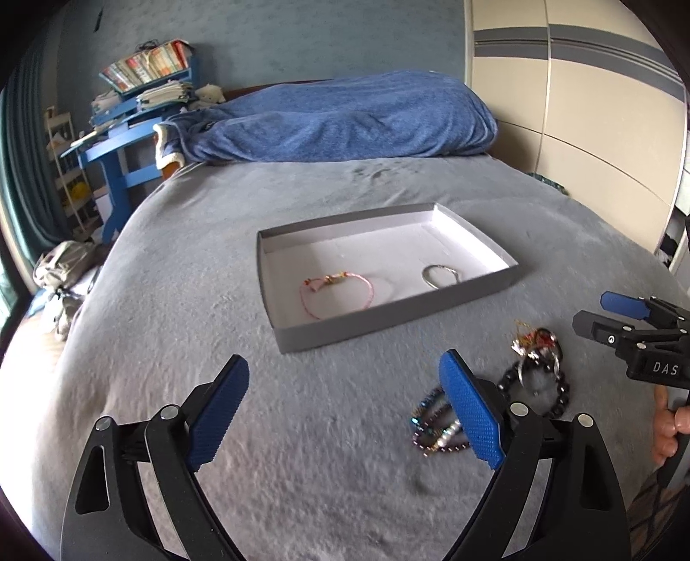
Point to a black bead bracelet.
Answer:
(556, 391)

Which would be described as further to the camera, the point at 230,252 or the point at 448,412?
the point at 230,252

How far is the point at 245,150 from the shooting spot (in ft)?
2.73

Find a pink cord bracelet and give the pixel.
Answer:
[335,294]

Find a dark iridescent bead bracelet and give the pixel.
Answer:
[433, 425]

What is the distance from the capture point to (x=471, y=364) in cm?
21.7

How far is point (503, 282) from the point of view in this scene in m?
0.28

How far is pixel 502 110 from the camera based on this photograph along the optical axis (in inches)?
50.51

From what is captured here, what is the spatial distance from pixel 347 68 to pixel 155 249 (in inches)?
66.06

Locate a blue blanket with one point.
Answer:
[336, 121]

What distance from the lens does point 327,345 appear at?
0.24 meters

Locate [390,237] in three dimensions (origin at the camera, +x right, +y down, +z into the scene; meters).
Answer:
(0.068, -0.071, 0.390)

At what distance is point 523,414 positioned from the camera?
61mm

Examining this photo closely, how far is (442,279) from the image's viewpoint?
12.29 inches

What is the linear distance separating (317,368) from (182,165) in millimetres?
940

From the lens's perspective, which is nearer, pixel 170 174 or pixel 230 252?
pixel 230 252

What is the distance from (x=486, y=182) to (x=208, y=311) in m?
0.78

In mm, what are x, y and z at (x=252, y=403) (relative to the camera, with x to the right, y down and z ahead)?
(-76, 97, 194)

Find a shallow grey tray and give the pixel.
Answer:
[388,313]

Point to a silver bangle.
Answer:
[440,274]

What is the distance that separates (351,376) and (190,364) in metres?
0.16

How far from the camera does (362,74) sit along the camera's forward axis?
1.36 m

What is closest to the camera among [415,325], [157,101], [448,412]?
[448,412]
